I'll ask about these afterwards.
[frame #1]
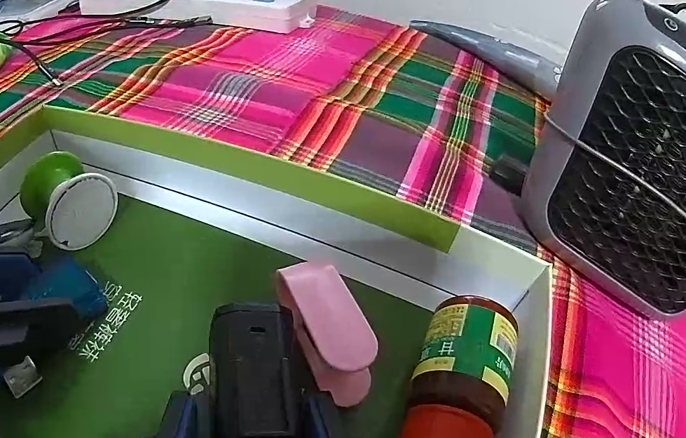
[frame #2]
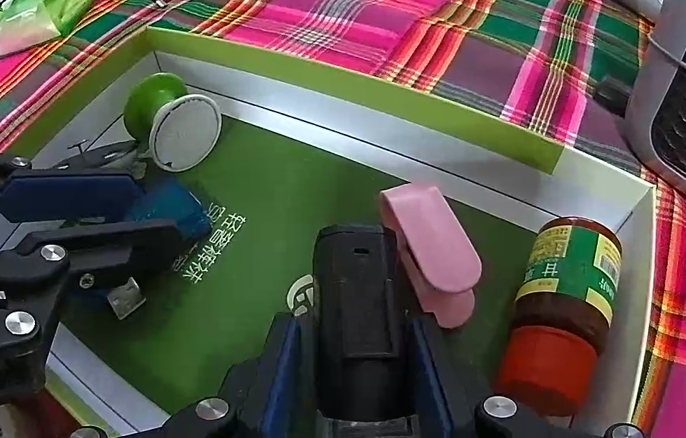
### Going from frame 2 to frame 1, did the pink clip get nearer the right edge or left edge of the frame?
Left edge.

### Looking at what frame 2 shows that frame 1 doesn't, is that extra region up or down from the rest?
Down.

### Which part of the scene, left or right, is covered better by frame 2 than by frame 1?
Left.

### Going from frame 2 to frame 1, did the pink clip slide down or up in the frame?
Down.

